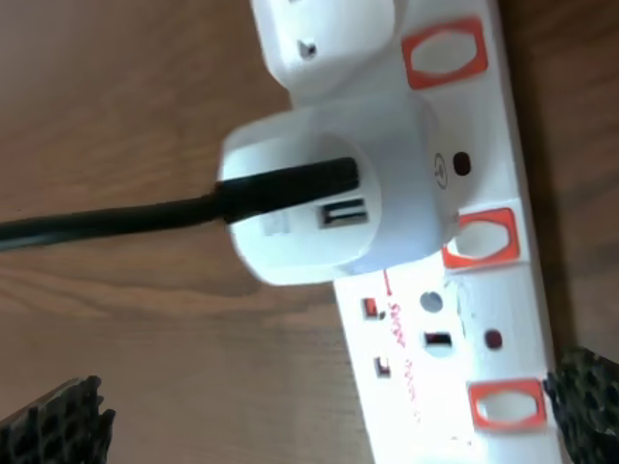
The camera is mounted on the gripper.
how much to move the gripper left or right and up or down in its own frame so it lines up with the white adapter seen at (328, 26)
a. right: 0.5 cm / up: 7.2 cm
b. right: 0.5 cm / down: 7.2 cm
a

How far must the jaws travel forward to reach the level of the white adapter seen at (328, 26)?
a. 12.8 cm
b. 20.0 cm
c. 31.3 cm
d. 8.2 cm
d

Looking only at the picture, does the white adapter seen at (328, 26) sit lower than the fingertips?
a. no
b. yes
a

